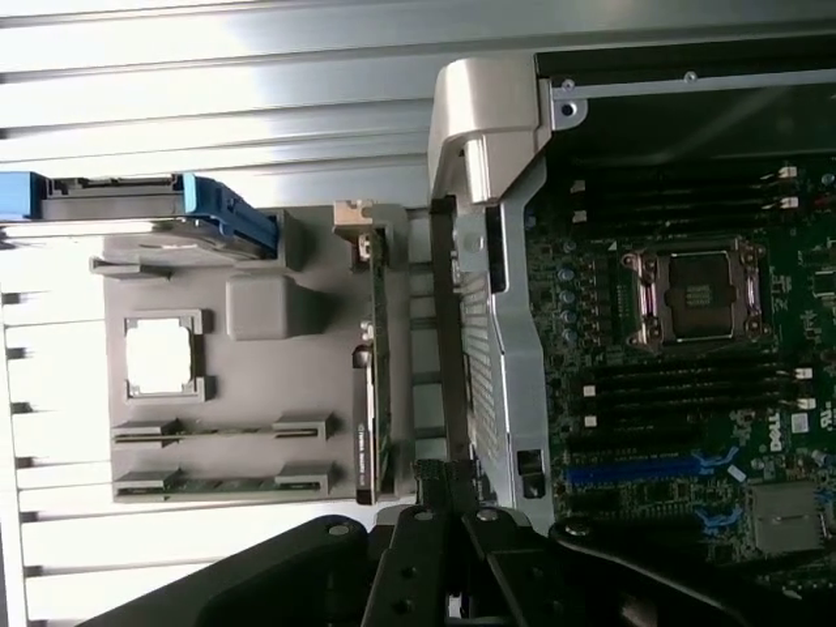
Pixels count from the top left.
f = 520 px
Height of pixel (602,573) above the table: 27.9 centimetres
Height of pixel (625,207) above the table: 2.0 centimetres
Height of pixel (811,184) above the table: 1.7 centimetres
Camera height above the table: 37.2 centimetres
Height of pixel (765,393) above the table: 2.0 centimetres
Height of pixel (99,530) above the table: 0.0 centimetres
